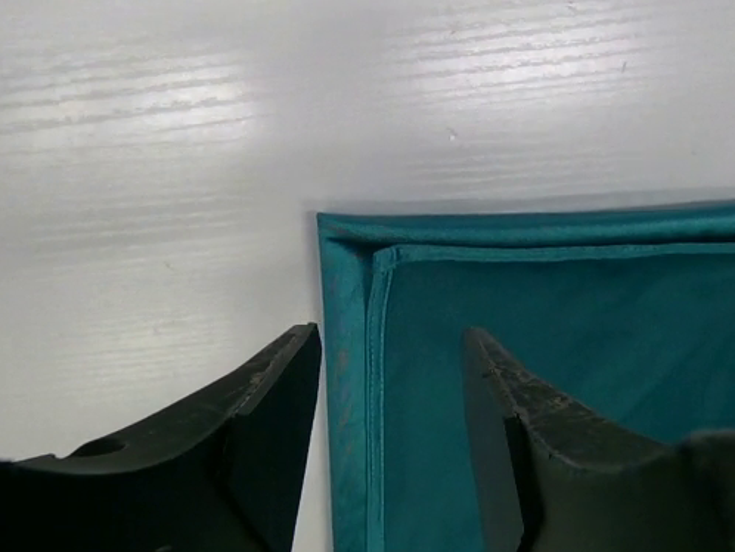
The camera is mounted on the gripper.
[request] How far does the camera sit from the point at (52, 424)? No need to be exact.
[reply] Estimated at 24 cm.
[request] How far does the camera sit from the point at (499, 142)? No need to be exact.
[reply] Estimated at 23 cm.
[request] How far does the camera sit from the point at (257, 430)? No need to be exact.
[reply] Estimated at 10 cm.
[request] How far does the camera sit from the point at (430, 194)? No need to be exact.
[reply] Estimated at 23 cm.
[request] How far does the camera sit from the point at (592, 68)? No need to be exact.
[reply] Estimated at 23 cm.
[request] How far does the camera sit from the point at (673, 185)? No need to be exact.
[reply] Estimated at 25 cm.
